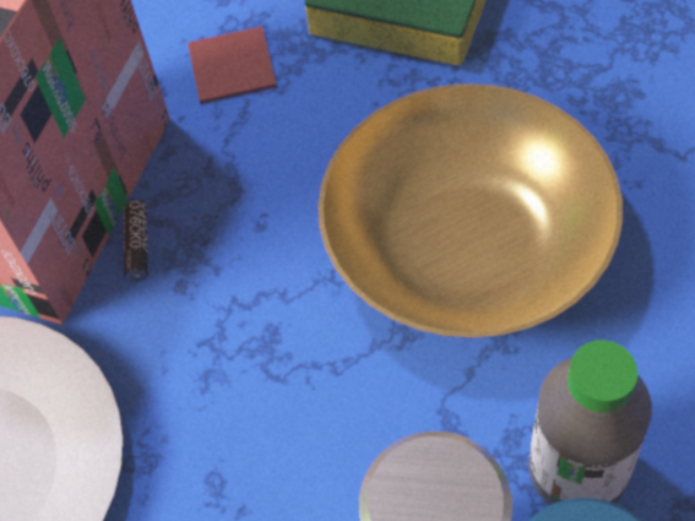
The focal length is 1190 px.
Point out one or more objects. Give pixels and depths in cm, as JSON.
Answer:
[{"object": "bottle", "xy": [590, 425], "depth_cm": 54.3}, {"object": "bowl", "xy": [470, 210], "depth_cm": 72.2}, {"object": "battery", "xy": [135, 242], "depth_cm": 71.6}]

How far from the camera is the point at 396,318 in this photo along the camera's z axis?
2.111ft

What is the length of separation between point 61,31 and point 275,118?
18.8 centimetres

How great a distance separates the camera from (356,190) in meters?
0.71

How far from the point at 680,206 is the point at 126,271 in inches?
13.20

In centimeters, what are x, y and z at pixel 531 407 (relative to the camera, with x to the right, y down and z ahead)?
(10.2, 8.1, 65.7)

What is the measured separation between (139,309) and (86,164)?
0.301ft

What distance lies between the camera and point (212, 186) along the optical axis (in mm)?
750

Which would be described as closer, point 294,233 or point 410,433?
point 410,433

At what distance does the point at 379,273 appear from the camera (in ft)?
2.27

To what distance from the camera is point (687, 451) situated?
2.092ft

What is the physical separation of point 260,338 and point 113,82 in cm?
17.1

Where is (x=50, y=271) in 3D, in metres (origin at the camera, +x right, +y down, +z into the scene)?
(-0.168, 0.006, 0.674)

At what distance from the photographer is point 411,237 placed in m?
0.71

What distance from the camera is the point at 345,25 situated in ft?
2.58

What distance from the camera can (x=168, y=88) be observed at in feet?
2.60
